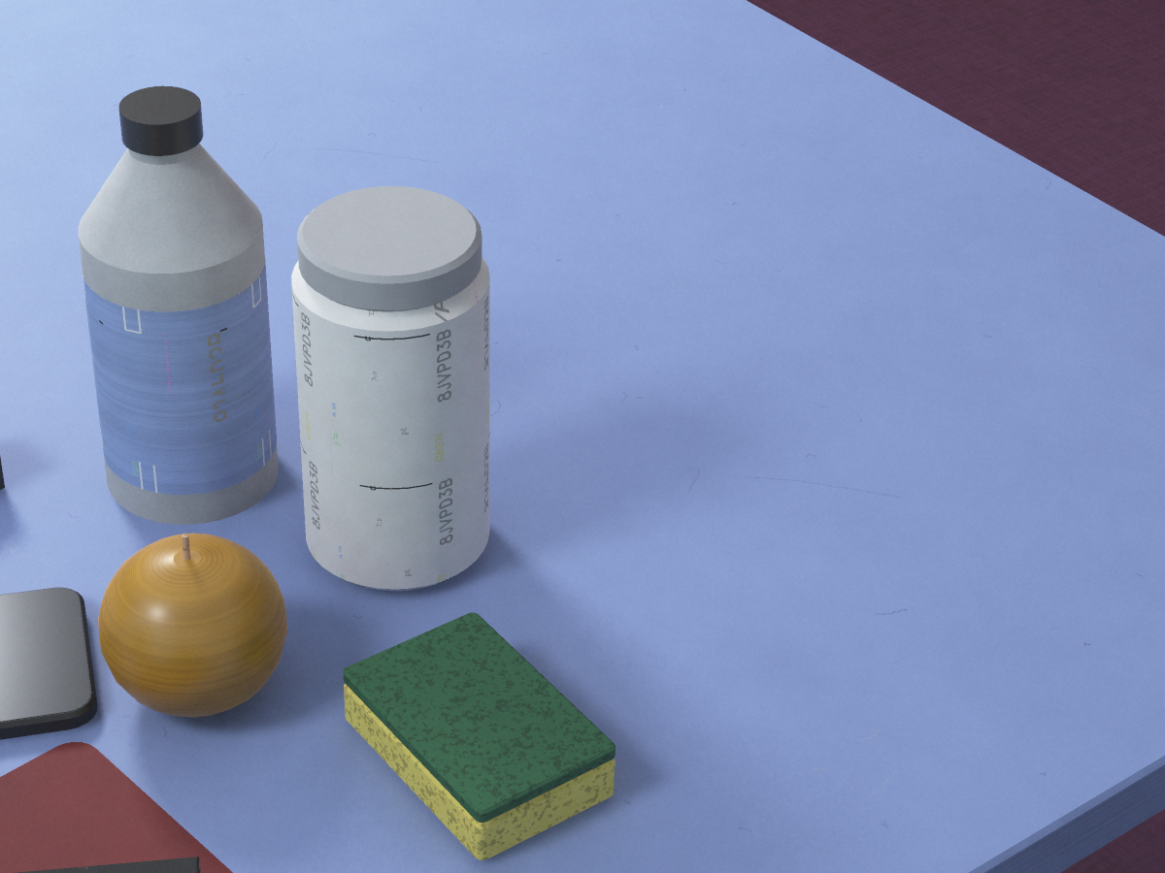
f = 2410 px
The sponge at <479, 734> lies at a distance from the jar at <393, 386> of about 13.0 centimetres.
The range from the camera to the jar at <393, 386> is 86.5 centimetres.
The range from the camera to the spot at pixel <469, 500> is 91.3 centimetres.
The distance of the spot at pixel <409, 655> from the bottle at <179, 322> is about 15.6 centimetres.
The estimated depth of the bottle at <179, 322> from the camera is 90.3 centimetres.
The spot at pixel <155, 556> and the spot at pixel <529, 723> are 14.4 centimetres apart.
